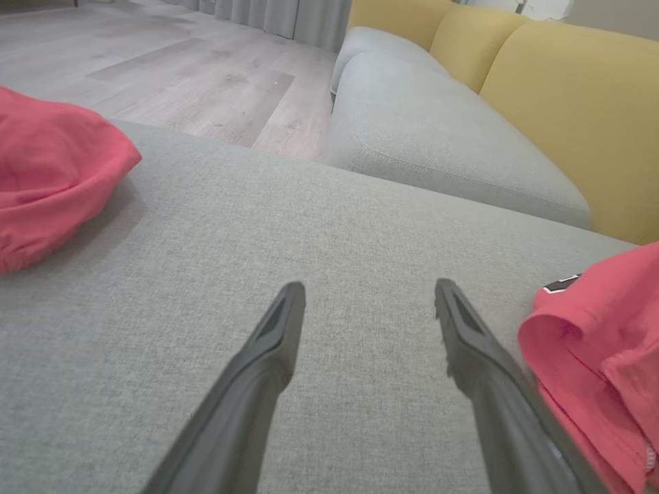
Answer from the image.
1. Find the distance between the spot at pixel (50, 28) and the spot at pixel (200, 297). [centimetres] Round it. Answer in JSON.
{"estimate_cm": 245}
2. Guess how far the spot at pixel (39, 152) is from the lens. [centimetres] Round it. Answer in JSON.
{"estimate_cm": 20}
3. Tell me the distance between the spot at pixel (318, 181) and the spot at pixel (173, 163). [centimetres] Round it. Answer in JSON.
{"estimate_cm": 14}
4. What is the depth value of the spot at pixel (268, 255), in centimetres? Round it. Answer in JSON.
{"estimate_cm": 25}
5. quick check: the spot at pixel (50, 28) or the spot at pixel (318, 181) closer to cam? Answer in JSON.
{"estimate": "spot at pixel (318, 181)"}
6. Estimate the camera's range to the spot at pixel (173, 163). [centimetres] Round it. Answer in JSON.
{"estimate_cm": 34}
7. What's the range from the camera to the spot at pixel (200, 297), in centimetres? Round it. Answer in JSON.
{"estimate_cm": 21}
